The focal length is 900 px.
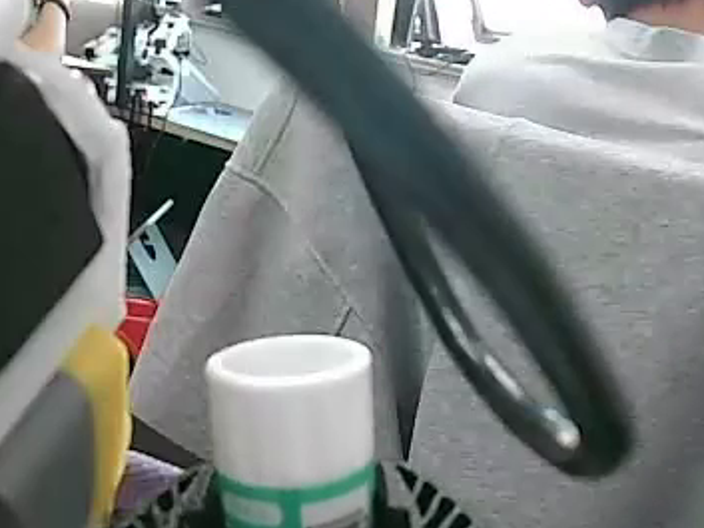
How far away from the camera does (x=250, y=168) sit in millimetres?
633

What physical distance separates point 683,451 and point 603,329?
86 millimetres

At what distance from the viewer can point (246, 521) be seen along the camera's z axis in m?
0.121

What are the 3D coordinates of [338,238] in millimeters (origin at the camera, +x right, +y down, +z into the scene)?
(-9, -17, 605)

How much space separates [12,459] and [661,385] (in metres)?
0.466

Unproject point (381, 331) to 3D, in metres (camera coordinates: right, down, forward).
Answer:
(0.020, 0.046, 0.602)

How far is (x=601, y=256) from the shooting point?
1.747 feet

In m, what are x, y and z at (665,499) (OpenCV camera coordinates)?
(0.187, 0.140, 0.524)

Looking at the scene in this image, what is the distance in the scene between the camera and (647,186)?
1.716 ft

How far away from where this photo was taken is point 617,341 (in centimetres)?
52.8

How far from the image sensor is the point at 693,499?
0.517 metres

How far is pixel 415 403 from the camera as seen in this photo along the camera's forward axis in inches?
23.85

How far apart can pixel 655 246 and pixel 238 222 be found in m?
0.280

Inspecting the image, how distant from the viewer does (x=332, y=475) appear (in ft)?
0.393

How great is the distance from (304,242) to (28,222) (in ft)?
1.639

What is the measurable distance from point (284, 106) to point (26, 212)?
52.4 centimetres

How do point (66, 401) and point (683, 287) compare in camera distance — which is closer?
point (66, 401)

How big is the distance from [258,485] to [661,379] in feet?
1.467

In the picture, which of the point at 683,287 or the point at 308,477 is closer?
the point at 308,477

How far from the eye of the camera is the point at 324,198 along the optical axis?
613 mm
